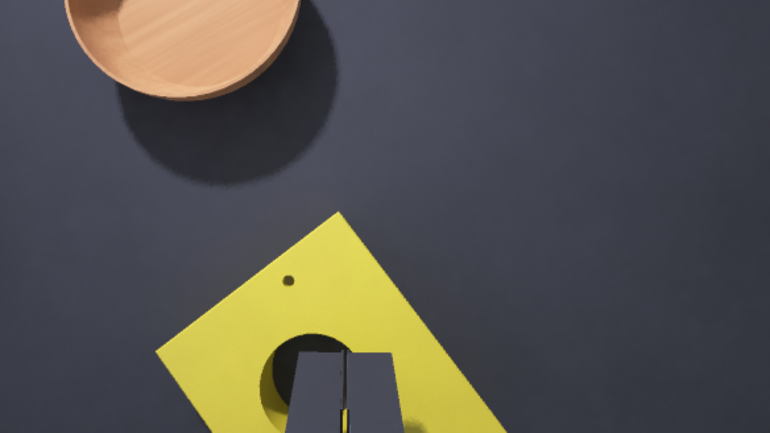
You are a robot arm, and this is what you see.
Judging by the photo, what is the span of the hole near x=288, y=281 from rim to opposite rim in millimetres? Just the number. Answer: 4
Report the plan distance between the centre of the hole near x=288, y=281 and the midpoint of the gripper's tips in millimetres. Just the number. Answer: 32
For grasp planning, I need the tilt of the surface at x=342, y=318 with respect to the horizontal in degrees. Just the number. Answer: 0
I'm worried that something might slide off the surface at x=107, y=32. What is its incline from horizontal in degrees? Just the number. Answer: 52
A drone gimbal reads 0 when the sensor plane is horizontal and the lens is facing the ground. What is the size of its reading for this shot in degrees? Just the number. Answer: 3
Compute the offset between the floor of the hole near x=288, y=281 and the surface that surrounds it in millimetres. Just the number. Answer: 6
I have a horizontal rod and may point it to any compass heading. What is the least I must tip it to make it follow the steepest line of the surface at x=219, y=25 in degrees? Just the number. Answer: 0
